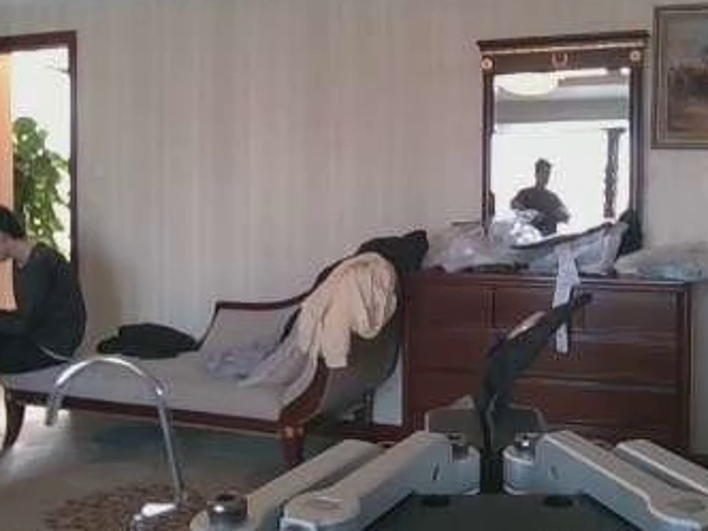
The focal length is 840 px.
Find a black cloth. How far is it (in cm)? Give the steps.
Location: (50, 308)
Opposite edges: (12, 288), (78, 346)
Size in pixels = sqrt((78 - 12)**2 + (346 - 288)**2) = 88 px
True size ~ 40.4 cm
Distance = focal length * true size / size in pixels = 840 * 40.4 / 88 = 385.6 cm
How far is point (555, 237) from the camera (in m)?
3.38
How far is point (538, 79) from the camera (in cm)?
374.7
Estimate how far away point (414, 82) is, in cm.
400.8
